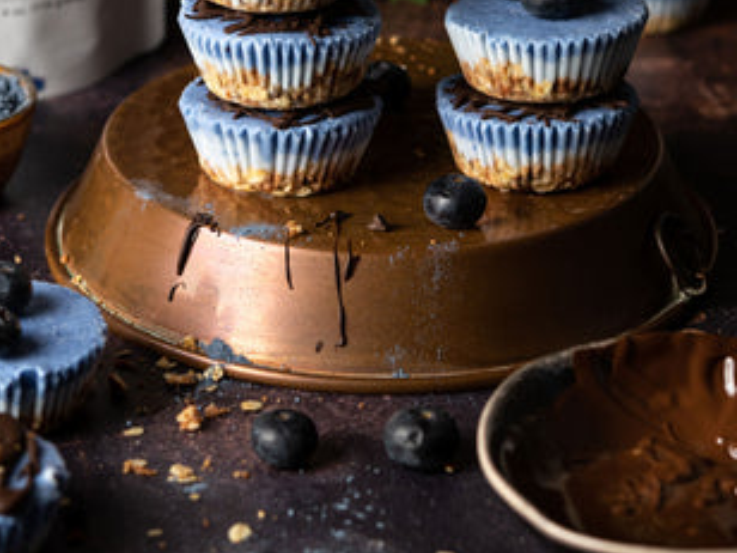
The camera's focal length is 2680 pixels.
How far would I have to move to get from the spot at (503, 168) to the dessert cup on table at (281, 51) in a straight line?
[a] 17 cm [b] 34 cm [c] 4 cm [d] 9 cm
[d] 9 cm
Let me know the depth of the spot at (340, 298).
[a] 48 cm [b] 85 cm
[b] 85 cm
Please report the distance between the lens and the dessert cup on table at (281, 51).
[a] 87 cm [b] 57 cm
[a] 87 cm
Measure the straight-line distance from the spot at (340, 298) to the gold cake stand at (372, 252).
2 cm
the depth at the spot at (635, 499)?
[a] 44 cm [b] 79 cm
[b] 79 cm
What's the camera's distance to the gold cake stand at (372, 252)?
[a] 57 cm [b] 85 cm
[b] 85 cm
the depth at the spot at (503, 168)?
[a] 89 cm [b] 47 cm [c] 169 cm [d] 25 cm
[a] 89 cm
